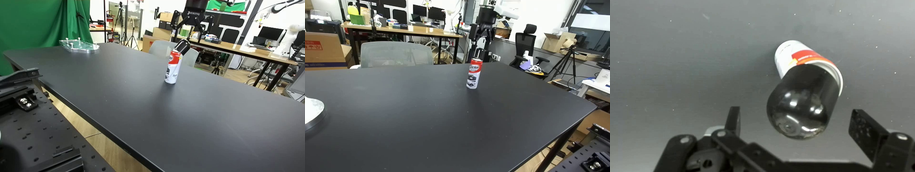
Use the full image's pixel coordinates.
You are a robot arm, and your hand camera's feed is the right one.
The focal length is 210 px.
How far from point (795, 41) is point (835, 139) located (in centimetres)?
20.2

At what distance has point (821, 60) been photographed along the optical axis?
18.8 cm

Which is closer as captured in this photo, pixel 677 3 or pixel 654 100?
pixel 677 3

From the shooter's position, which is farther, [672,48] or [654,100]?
[654,100]

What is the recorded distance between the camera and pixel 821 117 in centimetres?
15.8

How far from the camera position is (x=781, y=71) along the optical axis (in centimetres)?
25.1

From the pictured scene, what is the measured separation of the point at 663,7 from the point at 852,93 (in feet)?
1.072

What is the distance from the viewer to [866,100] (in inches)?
14.09

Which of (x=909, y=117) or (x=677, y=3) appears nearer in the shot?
(x=677, y=3)

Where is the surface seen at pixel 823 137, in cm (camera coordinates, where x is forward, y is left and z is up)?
(38.2, -11.3, -9.6)

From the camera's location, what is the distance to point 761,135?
14.81 inches

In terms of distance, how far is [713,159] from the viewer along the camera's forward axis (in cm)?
11.2

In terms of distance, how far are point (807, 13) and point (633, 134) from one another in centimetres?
36.5

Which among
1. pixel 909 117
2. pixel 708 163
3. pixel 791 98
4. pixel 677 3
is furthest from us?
pixel 909 117

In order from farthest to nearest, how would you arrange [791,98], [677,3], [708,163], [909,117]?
[909,117] > [677,3] > [791,98] > [708,163]

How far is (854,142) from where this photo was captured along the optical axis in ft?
1.272

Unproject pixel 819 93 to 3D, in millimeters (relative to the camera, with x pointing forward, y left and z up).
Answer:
(161, -44, -6)

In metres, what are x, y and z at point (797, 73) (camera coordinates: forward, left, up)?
(0.176, -0.030, 0.010)

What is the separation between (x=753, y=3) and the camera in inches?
11.81

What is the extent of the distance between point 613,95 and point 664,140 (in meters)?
0.115

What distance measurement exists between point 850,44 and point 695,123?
291 millimetres

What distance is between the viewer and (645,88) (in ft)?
1.112

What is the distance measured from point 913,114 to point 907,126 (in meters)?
0.025
